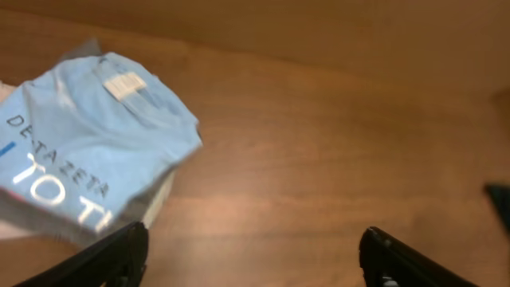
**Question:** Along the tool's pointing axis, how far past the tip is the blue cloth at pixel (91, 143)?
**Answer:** Approx. 20.7 cm.

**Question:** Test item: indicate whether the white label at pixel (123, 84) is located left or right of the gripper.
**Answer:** Left.

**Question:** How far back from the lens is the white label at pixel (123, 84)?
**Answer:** Approx. 33.1 cm.

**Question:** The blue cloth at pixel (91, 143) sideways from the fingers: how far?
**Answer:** 19.8 cm to the left.

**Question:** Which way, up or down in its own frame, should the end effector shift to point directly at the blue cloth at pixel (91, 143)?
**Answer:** Down.

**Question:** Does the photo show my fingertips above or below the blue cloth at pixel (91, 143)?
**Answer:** Below.

